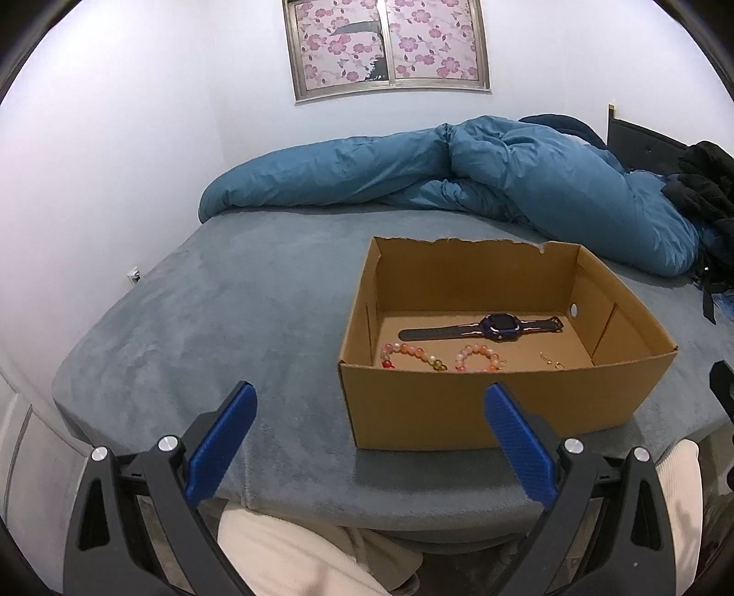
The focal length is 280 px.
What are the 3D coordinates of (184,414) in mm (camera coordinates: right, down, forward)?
(-211, 122, 261)

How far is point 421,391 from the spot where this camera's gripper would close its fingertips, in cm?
5.7

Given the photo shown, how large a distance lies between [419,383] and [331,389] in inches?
5.91

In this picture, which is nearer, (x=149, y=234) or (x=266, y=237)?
(x=266, y=237)

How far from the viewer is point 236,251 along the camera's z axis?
607 millimetres

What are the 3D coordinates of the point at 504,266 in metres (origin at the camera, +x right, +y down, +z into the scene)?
(0.181, -0.056, 0.339)

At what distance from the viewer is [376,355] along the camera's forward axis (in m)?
0.332

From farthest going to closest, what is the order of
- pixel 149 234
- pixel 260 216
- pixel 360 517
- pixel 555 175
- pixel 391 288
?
pixel 149 234 → pixel 260 216 → pixel 555 175 → pixel 391 288 → pixel 360 517

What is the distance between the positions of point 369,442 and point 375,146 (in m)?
0.732

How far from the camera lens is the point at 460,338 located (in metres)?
0.343

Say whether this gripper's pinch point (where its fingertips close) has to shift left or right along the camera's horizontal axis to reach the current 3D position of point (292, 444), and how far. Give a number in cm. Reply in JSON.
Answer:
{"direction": "left", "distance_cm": 7.2}

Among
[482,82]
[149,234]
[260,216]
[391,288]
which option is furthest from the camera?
[482,82]

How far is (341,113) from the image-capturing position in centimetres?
162.2

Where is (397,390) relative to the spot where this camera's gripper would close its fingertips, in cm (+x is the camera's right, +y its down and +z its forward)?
(1.9, 1.8, 4.5)

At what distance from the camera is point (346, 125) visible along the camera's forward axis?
65.99 inches

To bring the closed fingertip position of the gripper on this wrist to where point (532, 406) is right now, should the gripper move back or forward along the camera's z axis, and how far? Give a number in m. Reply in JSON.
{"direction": "forward", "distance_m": 0.041}

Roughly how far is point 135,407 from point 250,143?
7.045 feet

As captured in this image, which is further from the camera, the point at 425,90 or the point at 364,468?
the point at 425,90

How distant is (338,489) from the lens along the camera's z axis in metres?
0.210

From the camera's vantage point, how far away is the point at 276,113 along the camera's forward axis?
1630 millimetres

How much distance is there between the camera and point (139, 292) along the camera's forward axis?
507 mm

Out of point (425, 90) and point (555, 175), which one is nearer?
point (555, 175)

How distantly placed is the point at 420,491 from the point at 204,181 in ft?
7.036

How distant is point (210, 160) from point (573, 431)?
2.330m

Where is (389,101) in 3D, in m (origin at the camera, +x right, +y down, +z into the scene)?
(0.151, -1.411, 1.546)

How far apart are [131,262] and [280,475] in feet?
5.049

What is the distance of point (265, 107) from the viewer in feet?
5.230
